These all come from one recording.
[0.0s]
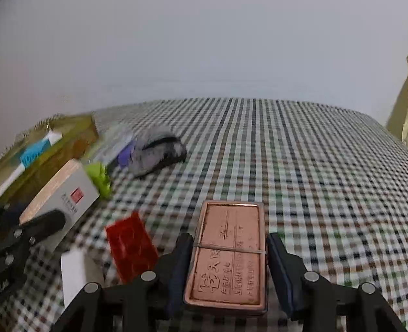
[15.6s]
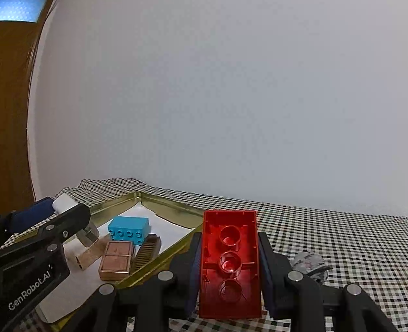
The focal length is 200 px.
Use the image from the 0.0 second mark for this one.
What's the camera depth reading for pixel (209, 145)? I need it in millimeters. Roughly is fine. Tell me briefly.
Measured from the camera, pixel (209, 145) is 280 mm away.

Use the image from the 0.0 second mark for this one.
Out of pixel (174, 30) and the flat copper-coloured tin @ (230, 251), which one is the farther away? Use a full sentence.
From the camera's viewpoint, the farther of pixel (174, 30) and the flat copper-coloured tin @ (230, 251) is pixel (174, 30).

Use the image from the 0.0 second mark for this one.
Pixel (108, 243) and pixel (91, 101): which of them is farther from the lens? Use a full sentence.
Depth comparison of pixel (108, 243) and pixel (91, 101): the farther is pixel (91, 101).

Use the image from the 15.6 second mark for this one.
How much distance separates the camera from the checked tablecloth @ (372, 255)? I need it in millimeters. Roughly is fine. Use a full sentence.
The checked tablecloth @ (372, 255) has a depth from the camera of 229 mm.

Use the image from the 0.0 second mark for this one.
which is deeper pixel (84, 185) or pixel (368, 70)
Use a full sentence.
Of pixel (84, 185) and pixel (368, 70), the camera is farther from pixel (368, 70).

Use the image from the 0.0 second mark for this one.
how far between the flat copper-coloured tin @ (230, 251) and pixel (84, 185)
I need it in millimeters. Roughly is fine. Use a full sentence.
As the crow flies, the flat copper-coloured tin @ (230, 251) to pixel (84, 185) is 153 mm.

